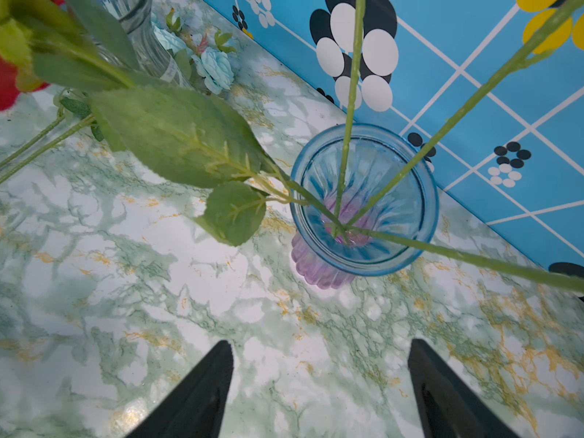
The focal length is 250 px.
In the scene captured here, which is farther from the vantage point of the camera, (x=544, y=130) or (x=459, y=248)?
(x=459, y=248)

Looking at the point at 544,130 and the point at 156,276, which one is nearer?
the point at 544,130

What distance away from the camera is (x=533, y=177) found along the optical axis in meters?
0.288

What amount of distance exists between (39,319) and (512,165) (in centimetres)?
63.1

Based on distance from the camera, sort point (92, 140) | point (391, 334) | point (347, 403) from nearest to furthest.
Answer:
point (347, 403), point (391, 334), point (92, 140)

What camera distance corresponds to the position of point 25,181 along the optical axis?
0.384 metres

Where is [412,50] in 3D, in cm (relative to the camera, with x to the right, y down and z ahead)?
(15.2, -19.7, 29.0)

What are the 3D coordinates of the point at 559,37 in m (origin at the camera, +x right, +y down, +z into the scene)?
(0.236, -0.150, 0.191)

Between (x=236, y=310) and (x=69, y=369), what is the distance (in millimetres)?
198

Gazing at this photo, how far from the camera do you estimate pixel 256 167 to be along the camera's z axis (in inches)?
4.73

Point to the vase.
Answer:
(316, 275)

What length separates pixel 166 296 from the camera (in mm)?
348

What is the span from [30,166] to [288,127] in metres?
0.381

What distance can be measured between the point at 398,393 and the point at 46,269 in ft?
1.611

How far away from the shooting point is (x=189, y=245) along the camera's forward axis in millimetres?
367

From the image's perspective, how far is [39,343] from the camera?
33.0 cm

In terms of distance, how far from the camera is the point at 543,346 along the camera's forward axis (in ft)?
1.122

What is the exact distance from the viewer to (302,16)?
0.368m
